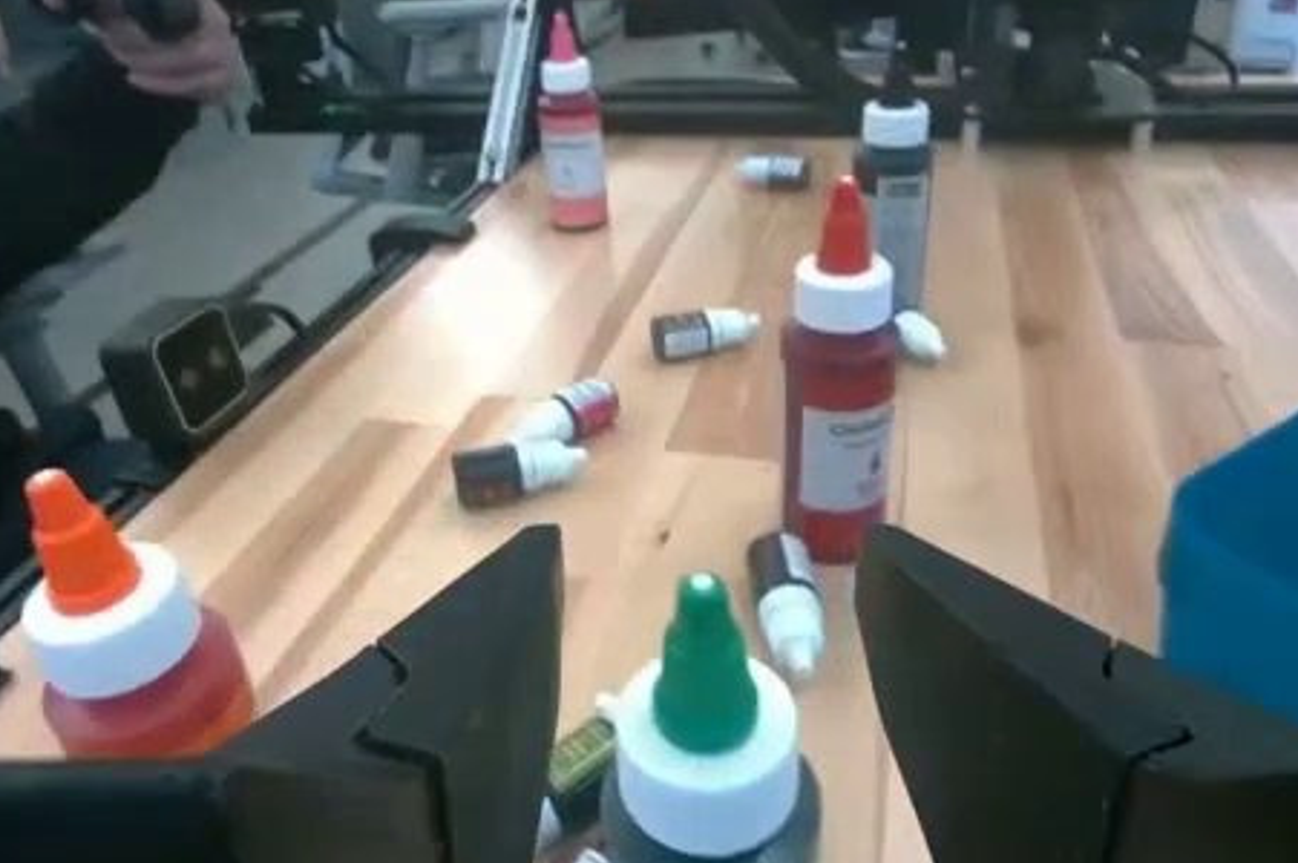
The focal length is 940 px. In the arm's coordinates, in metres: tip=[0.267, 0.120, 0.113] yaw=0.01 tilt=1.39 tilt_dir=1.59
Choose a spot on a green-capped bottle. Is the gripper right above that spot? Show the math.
Green-capped bottle: at (703, 743)
Where the gripper would land: (706, 764)
Gap right in the image: about -0.001 m
Gap up in the image: about 0.003 m
Image right, in the arm's axes = (cos(yaw), sin(yaw)) = (cos(0.01), sin(0.01)) = (1.000, 0.010)
Image up, in the arm's axes = (-sin(yaw), cos(yaw)) = (-0.010, 1.000)
Move = gap right * image right + gap up * image up = -0.001 * (1.000, 0.010) + 0.003 * (-0.010, 1.000) = (-0.001, 0.003) m
Target = tip + move = (0.267, 0.120) + (-0.001, 0.003) = (0.266, 0.123) m
Distance to move = sqrt((-0.001)^2 + 0.003^2) = 0.003 m
Lined up (within 0.02 m)? 0.003 < 0.02, so yes
